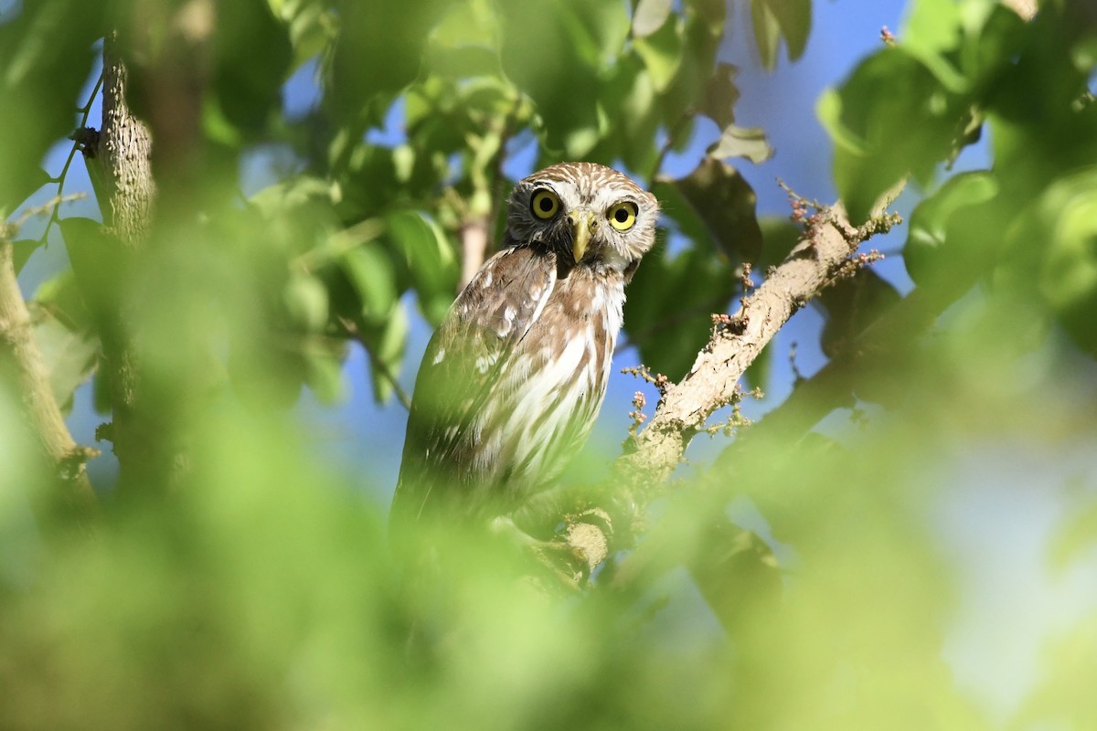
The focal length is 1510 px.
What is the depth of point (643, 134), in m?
0.460
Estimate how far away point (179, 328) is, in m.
0.242
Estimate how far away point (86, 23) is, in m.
0.268
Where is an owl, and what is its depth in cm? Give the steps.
Pixel: (526, 346)
Endpoints: (440, 517), (614, 172)
Apparent size = √((614 - 440)² + (517 - 172)²) = 386 px
Physical size ≈ 14.8 cm
Depth = focal length × physical size / apparent size = 1510 × 14.8 / 386 = 57.9 cm
